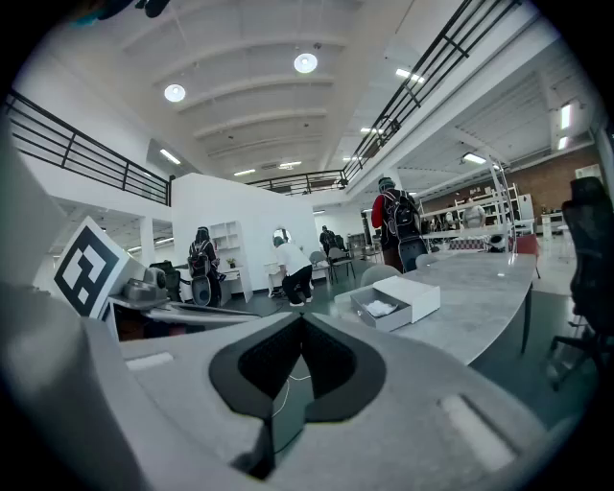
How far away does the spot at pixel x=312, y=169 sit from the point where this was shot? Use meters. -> That's 6.57m.
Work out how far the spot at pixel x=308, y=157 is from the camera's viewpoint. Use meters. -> Its depth is about 6.37m.
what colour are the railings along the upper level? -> they're black
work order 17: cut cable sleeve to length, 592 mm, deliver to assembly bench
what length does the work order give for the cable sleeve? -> the work order gives a length of 592 mm.
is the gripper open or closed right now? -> the gripper is open, with a gap between its jaws.
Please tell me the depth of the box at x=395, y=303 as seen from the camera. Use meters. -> Roughly 0.46m from the viewpoint.
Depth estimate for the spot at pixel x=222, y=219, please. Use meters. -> Its depth is about 3.32m.
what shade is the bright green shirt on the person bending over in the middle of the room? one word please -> white
